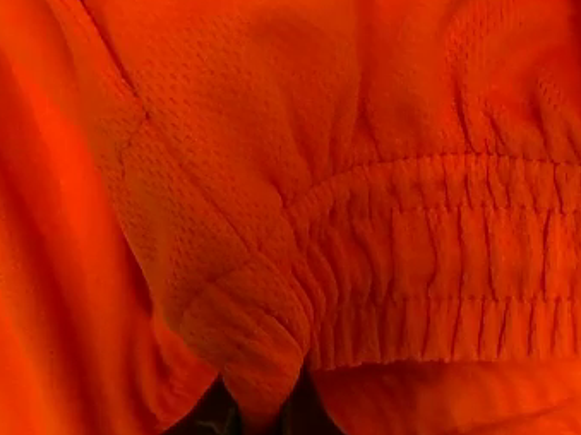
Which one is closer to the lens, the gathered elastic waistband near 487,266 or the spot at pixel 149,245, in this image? The spot at pixel 149,245 sits closer.
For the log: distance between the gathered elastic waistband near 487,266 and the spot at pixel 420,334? That's roughly 2.3 cm.
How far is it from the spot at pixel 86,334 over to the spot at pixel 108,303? Around 1.0 cm.
